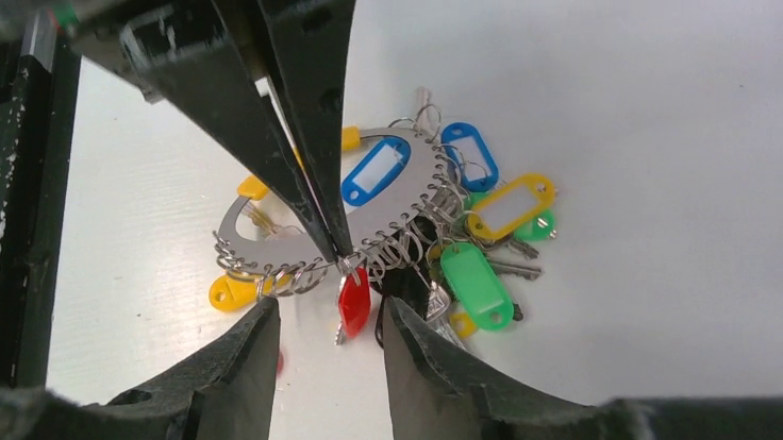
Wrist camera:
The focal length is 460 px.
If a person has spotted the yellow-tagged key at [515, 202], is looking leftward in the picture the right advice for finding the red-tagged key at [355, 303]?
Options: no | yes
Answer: yes
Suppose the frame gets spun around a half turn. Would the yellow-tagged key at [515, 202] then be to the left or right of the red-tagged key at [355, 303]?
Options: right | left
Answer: left
